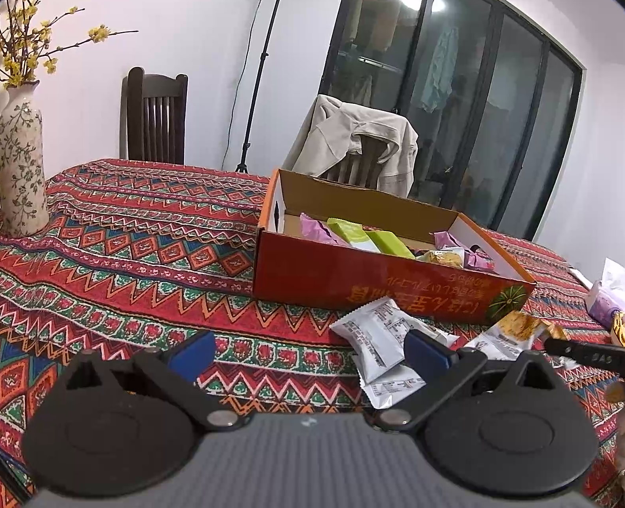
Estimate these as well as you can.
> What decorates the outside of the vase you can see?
A leafy vine pattern.
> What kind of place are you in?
I'm in a white-walled room with a table, chairs and dark-framed glass doors.
> What is the depth value of pixel x=62, y=232? Use a full sentence.
The distance from the camera to pixel x=62, y=232 comes out to 0.26 m.
> Work out how far pixel x=386, y=91 is from the camera's viewpoint. Use a full sentence.
Pixel x=386, y=91 lies at roughly 1.84 m from the camera.
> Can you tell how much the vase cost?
No, I can't tell its price from what I see.
